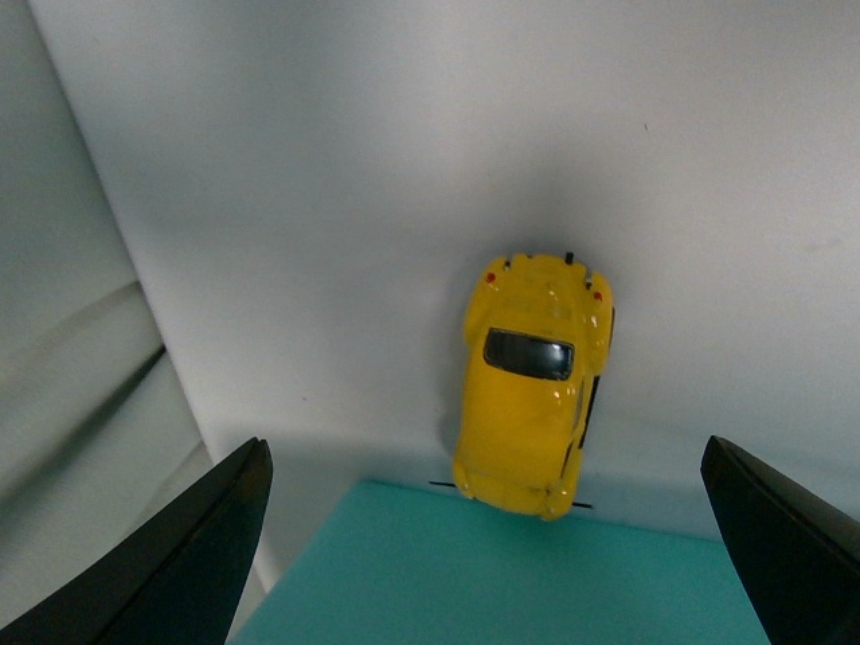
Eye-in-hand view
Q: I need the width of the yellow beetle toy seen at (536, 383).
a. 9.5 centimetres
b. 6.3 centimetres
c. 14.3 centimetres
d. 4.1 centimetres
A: d
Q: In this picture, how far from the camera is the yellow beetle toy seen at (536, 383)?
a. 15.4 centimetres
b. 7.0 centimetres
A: a
